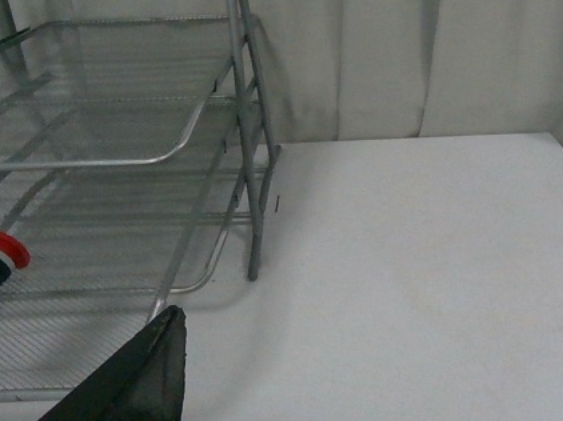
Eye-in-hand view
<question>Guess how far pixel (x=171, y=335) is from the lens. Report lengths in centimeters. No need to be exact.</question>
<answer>approximately 10 centimeters</answer>
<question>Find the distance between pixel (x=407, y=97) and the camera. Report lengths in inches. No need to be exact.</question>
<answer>approximately 28 inches</answer>
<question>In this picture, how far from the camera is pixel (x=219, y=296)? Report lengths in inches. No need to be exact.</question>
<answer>approximately 20 inches</answer>
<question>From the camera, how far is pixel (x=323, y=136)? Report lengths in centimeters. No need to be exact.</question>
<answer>approximately 75 centimeters</answer>
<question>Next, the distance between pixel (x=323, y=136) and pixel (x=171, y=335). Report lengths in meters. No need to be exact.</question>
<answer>approximately 0.67 meters</answer>
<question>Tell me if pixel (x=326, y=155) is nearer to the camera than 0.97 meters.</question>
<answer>yes</answer>
